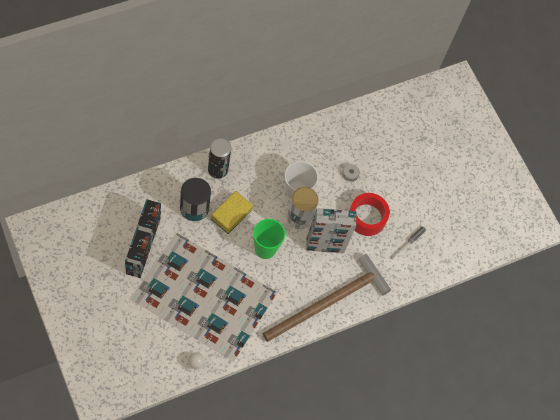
Question: Distance of the box at pixel x=143, y=239 from the lens (m)? Answer in a sentence.
Answer: I'd estimate 2.58m.

Question: What's the depth to the cup at pixel x=268, y=238 (m)? Answer in a sentence.
Answer: It's 2.71m away.

Question: What's the z-distance of pixel x=360, y=203 from the camera (m)? Answer in a sentence.
Answer: Pixel x=360, y=203 sits about 2.76m away.

Question: Which is further into the scene, pixel x=517, y=318 or pixel x=346, y=226? Answer in a sentence.
Answer: I'd go with pixel x=517, y=318.

Question: What is the distance between the camera and the screwdriver at pixel x=412, y=239 (m)? Tell me briefly.
Answer: 2.75m from the camera.

Question: Between pixel x=346, y=226 and the ball at pixel x=196, y=360, how far is it (m)? Tell me briefly.
Answer: About 0.48m.

Question: Guess how far the ball at pixel x=196, y=360 is from the lens. Answer in m. Tell me briefly.
Answer: About 2.53m from the camera.

